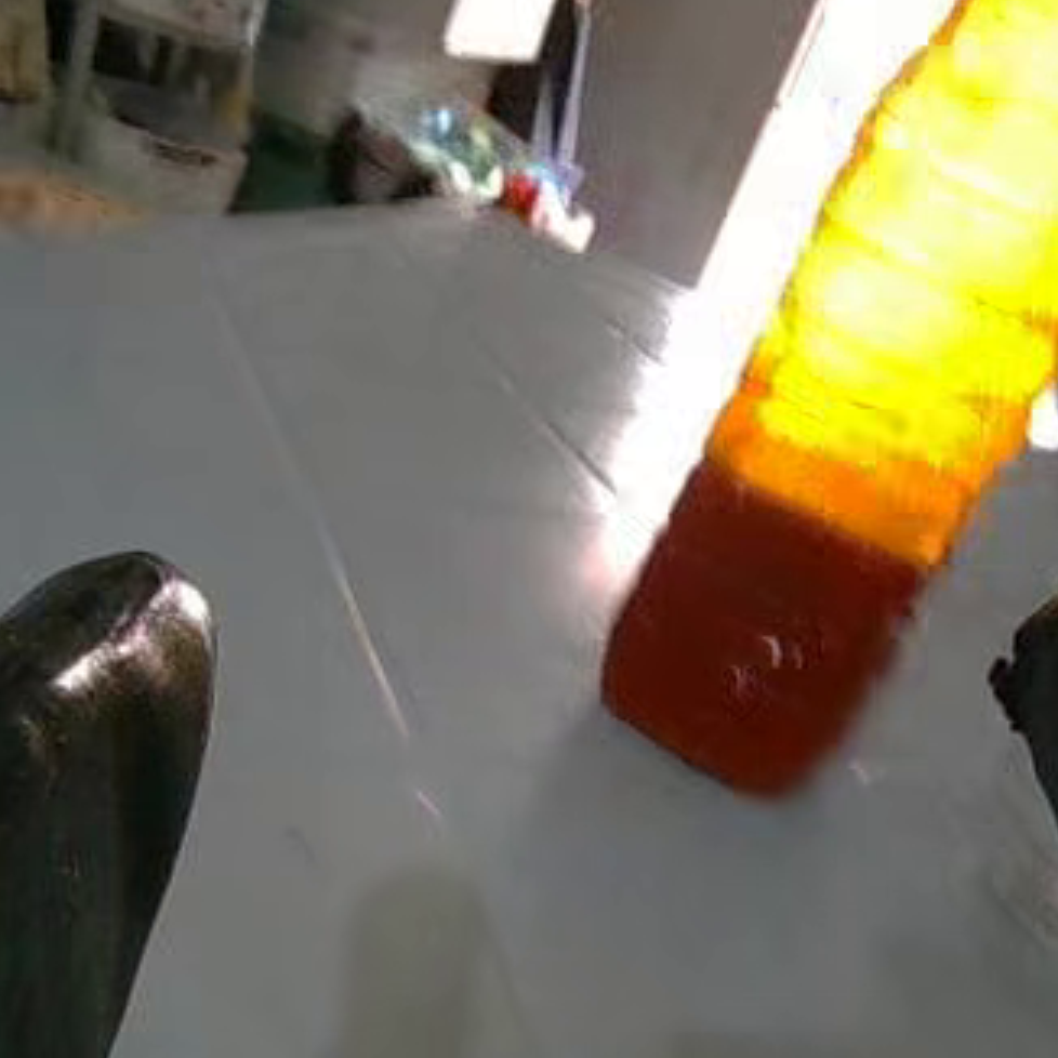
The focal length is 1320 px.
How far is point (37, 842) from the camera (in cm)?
7.0
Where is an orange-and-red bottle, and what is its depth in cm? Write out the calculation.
Position in the image: (903, 407)
Edges: (801, 256), (1041, 391)
Span in the image = sqrt((1041 - 801)^2 + (391 - 256)^2) = 275 px
Actual span ≈ 5.3 cm
Distance = focal length * actual span / span in the image = 1320 * 5.3 / 275 = 25.4 cm
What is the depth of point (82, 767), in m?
0.077
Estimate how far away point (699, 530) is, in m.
0.275
